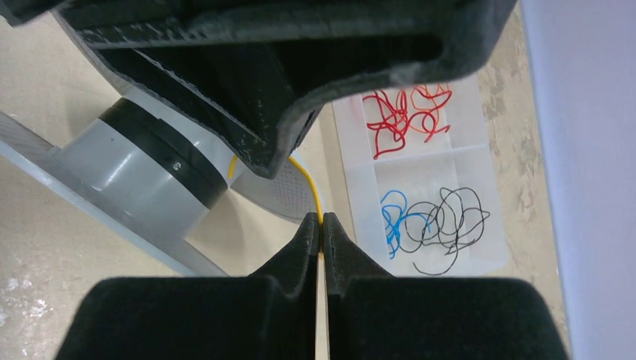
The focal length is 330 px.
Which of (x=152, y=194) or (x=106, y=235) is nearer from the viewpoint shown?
(x=152, y=194)

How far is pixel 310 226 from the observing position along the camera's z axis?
0.12 meters

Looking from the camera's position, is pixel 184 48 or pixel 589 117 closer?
pixel 184 48

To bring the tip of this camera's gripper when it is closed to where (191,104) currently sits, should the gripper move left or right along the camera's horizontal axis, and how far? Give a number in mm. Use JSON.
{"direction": "left", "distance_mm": 44}

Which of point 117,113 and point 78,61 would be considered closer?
point 117,113

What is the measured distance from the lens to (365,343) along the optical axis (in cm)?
3.1

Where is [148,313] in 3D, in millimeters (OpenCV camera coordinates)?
(-17, 13, 32)

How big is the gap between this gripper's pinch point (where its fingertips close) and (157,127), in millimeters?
90

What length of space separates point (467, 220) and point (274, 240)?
246 millimetres

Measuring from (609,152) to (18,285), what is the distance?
0.70 metres

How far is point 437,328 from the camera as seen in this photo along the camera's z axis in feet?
0.10

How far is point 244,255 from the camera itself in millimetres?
313

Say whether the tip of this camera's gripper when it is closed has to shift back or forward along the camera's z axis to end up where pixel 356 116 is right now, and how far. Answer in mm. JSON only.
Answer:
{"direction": "forward", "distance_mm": 176}

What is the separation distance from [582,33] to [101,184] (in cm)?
64.7

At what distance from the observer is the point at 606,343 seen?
0.50 meters

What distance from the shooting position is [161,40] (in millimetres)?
70

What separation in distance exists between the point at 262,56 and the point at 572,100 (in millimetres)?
606

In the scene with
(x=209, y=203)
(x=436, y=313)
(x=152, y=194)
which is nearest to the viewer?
(x=436, y=313)

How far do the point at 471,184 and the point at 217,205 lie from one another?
30.7cm

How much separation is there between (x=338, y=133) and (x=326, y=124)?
0.02 meters

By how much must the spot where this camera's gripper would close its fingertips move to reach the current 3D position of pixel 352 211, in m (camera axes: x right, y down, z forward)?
(0.033, 0.014, 0.210)

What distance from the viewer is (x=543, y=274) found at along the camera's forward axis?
0.50 metres

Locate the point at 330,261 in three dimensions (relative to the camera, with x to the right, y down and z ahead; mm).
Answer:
(2, 21, 89)

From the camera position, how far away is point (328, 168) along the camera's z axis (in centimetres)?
35.8

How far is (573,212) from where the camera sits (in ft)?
1.73

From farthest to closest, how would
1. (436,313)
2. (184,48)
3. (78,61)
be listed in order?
1. (78,61)
2. (184,48)
3. (436,313)

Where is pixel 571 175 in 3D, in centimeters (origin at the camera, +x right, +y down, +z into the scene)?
(40.2, -1.7, 52.4)
